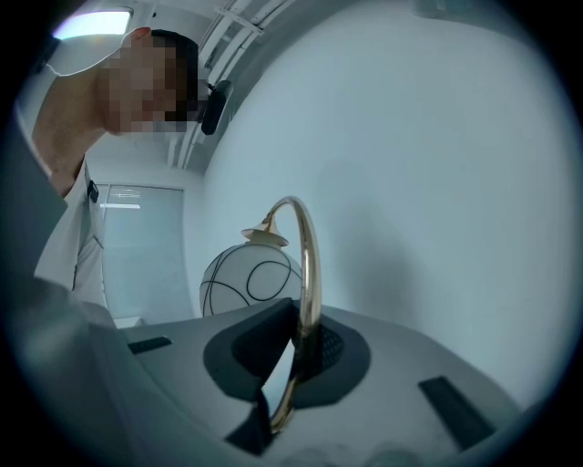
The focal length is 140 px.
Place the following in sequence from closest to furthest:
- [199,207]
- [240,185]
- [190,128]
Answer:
[240,185] → [190,128] → [199,207]

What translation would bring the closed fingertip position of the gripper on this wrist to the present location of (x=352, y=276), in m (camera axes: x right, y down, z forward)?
(0.190, 0.090, 0.282)

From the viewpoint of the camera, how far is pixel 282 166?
0.606m

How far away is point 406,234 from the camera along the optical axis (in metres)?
0.291

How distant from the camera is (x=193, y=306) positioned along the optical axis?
1.381m

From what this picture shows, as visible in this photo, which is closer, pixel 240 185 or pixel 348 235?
pixel 348 235

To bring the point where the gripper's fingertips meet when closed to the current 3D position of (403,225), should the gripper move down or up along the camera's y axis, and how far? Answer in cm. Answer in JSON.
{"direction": "up", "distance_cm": 6.4}

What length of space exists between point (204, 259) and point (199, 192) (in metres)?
0.989

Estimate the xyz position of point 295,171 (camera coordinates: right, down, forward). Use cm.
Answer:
(1.5, -24.3, 55.1)

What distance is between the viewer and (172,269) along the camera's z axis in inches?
53.68

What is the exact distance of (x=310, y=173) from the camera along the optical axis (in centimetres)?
50.1

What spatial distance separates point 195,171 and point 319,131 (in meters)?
2.179

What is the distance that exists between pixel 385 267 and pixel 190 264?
1.970 metres

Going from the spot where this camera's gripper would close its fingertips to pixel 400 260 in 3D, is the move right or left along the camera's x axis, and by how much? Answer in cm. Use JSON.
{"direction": "right", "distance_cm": 28.8}

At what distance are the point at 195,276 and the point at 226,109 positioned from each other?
89.59 inches

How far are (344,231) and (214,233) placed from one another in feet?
4.191

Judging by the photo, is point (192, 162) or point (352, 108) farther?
point (192, 162)

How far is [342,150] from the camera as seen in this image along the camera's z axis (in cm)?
40.8

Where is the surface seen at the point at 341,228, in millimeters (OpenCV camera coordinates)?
(154, -4, 418)

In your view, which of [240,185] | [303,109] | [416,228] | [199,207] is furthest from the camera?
[199,207]

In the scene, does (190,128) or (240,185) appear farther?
(190,128)

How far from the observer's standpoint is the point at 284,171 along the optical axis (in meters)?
0.597

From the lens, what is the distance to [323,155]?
0.459m

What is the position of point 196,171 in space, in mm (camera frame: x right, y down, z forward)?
(-1509, -914, 1825)

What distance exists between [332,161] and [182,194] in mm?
2108

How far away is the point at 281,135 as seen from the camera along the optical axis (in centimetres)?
61.9

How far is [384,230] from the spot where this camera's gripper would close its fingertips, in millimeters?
344
